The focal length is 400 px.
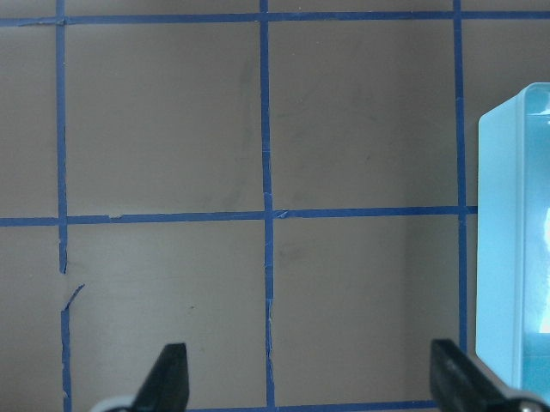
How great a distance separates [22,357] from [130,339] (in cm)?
13.1

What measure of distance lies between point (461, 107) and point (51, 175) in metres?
0.51

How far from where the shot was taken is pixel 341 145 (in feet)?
1.59

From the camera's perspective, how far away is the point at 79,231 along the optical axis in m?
0.48

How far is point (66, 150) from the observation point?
475 mm

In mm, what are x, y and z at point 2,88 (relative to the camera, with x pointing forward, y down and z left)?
(472, -137, 333)

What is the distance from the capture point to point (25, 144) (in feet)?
1.55

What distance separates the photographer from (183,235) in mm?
481

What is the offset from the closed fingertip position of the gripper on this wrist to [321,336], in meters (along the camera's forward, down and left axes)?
(0.328, 0.103, -0.040)

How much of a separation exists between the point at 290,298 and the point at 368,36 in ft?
1.10

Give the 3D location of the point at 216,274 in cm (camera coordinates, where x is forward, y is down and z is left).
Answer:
(48.3, 8.6, 7.7)

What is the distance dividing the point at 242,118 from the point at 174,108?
0.08 m

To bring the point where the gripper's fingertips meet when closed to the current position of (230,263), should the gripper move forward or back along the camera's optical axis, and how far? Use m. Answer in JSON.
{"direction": "forward", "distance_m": 0.324}

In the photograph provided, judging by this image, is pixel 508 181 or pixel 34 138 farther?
pixel 34 138

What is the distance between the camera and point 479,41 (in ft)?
1.60

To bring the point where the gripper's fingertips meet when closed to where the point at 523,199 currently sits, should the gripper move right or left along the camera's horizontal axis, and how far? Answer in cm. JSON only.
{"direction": "right", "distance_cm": 23.0}

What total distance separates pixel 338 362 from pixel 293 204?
0.664ft

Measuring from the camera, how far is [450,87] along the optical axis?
19.20 inches

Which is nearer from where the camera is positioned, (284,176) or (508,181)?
(508,181)

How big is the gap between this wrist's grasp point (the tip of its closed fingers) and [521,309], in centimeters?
33.1

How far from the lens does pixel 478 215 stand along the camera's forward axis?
48.6 cm

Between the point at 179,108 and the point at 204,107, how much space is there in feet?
0.10

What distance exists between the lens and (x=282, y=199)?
48.4 cm

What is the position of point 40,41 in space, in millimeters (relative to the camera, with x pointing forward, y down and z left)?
(472, -194, 286)

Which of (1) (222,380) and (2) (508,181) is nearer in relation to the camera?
(2) (508,181)
